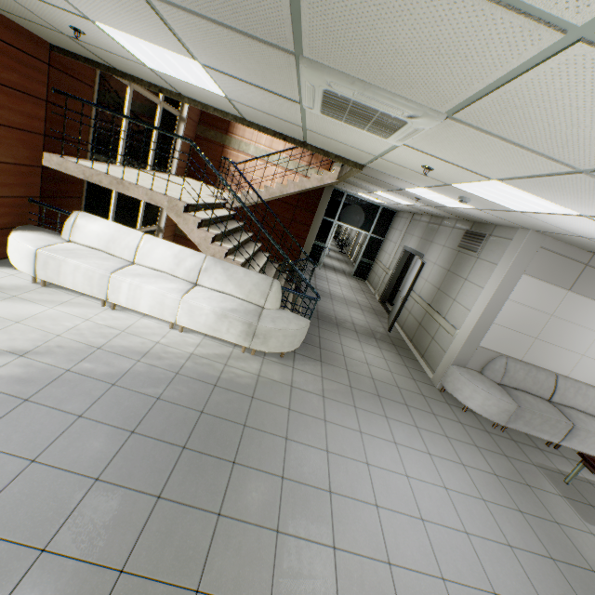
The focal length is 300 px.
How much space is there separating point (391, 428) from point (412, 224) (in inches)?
314

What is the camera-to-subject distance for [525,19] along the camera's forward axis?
979 mm

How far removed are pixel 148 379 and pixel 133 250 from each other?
7.83 ft

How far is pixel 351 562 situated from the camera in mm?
2422

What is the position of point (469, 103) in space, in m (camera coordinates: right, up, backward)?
(0.97, 1.09, -1.68)

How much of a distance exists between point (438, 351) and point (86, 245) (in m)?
6.89

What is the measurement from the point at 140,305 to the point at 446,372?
5.57 metres

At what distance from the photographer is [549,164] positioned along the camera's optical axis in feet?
6.72

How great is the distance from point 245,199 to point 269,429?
18.8 ft

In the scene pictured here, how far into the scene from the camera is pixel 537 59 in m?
1.16

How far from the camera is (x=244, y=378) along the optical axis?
4.13m

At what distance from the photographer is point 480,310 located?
5465mm

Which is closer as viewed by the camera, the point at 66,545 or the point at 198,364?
the point at 66,545

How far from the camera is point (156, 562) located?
2.00 metres

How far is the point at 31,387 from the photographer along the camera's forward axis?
2885 mm

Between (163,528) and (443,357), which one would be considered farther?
(443,357)

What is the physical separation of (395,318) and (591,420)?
4.08 m

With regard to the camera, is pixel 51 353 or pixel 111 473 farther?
pixel 51 353

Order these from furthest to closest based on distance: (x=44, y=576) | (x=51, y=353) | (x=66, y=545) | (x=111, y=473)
1. (x=51, y=353)
2. (x=111, y=473)
3. (x=66, y=545)
4. (x=44, y=576)

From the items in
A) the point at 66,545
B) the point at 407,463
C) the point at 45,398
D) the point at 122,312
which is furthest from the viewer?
the point at 122,312

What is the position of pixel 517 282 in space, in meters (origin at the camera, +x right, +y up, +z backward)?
(3.86, 0.27, -5.22)

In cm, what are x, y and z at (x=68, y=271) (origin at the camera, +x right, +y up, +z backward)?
(-334, 37, -434)

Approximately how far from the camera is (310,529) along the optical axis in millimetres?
2553
